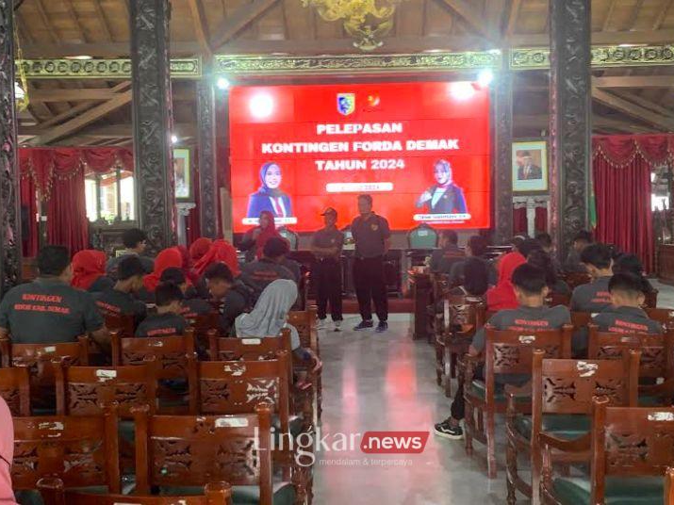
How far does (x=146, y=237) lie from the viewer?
241 inches

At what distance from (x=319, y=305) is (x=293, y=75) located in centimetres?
469

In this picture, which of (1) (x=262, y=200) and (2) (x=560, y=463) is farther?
(1) (x=262, y=200)

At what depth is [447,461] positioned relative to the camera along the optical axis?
3.60 metres

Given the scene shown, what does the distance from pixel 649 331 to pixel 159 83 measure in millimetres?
4731

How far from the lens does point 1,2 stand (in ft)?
12.0

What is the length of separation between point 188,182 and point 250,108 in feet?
5.81

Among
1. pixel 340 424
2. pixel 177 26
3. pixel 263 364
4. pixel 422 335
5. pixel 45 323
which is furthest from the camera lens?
pixel 177 26

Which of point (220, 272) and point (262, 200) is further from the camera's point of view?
point (262, 200)

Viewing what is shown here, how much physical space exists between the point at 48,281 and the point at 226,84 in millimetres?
8214

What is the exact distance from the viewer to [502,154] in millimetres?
10793

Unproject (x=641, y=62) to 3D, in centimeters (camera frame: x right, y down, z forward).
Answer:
(475, -296, 1070)

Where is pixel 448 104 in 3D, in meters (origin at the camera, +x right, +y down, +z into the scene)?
(1.84, -2.46, 11.38)

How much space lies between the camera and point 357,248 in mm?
7409

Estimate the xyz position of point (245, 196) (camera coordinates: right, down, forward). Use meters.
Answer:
(-1.51, -0.92, 11.34)

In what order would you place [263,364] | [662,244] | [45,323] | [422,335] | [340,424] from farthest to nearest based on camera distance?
[662,244] > [422,335] > [340,424] > [45,323] > [263,364]

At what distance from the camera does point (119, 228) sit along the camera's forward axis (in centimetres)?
1272

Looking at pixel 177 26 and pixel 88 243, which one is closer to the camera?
pixel 177 26

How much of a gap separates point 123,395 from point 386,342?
178 inches

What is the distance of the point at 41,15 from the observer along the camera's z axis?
10323 mm

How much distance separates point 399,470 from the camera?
3478mm

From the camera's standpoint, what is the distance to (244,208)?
11.3 metres

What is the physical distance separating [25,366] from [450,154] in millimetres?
9377
